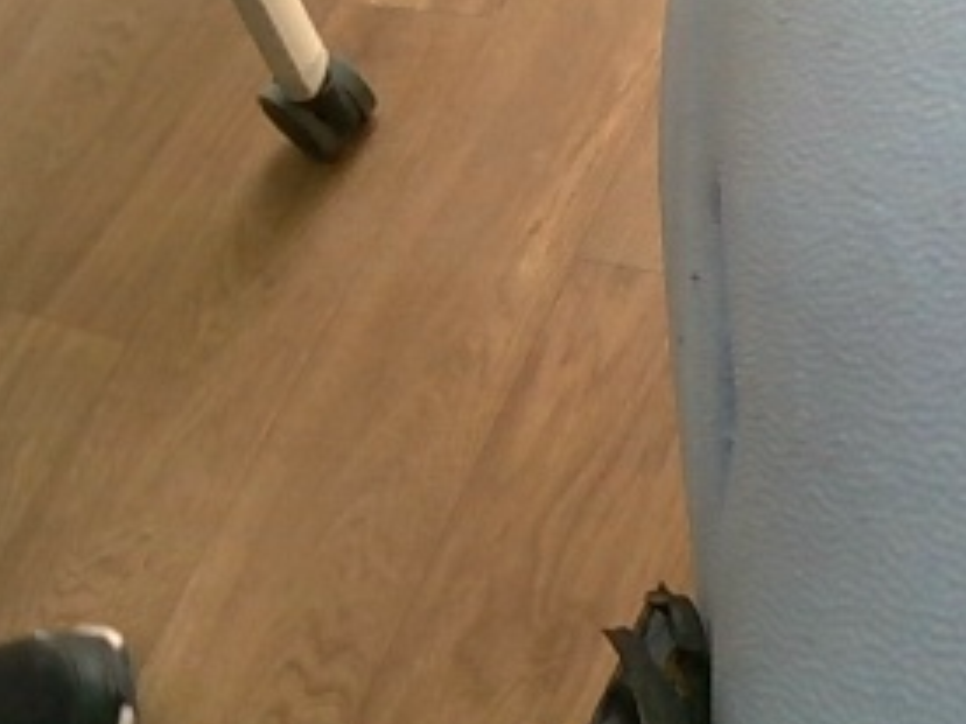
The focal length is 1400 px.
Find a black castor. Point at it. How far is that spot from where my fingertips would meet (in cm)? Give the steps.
Where the fingertips would meet: pixel (716, 643), depth: about 10.2 cm
Black castor: pixel (334, 117), depth: about 70.8 cm
Forward = object depth - fingertip depth = 70.8 - 10.2 = 60.6 cm
Right of the fingertips: about -14.0 cm
Down from the fingertips: about -13.9 cm
Total distance = sqrt(forward^2 + right^2 + down^2) = sqrt(60.6^2 + (-14.0)^2 + (-13.9)^2) = 63.7 cm
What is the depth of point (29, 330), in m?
0.730
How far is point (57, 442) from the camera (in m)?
0.684
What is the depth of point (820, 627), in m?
0.071
